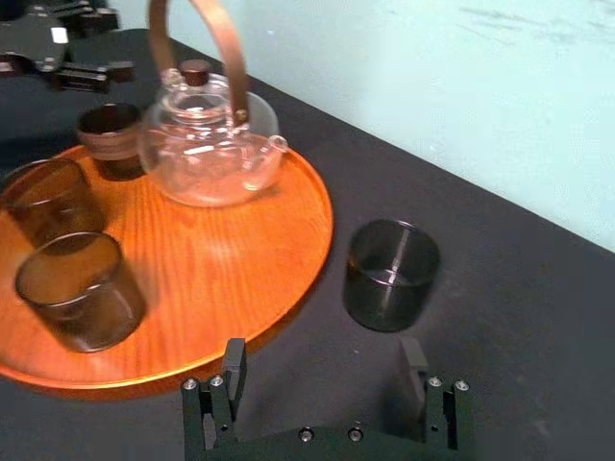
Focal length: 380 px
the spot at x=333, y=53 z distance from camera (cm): 48.1
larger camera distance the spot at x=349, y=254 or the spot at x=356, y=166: spot at x=356, y=166
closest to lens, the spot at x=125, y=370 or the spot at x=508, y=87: spot at x=125, y=370
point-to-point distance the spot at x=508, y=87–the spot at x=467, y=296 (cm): 19.9
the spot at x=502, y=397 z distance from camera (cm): 24.9
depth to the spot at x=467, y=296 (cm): 30.9
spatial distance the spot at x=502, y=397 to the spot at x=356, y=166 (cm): 27.8
